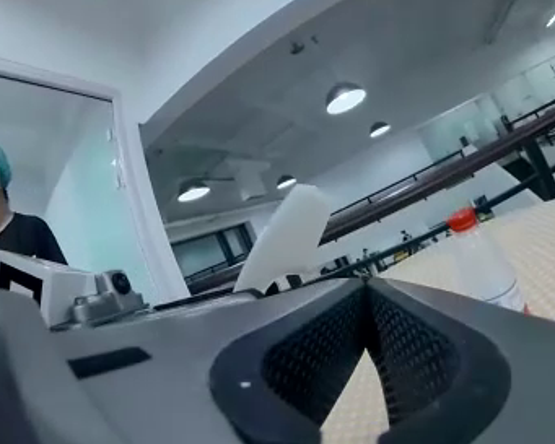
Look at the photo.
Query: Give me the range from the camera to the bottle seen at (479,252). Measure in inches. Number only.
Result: 8.2
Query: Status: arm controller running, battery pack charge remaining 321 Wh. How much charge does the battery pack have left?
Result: The battery pack has 321 Wh remaining.
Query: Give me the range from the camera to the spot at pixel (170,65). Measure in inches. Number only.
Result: 62.3
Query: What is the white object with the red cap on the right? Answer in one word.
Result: Bottle
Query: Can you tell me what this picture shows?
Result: A tilted view past a dark gripper shows a bright indoor room with hanging ceiling lamps, a red-capped bottle on the right and a person in a dark top at the left edge.
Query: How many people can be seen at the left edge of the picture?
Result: Just one person.
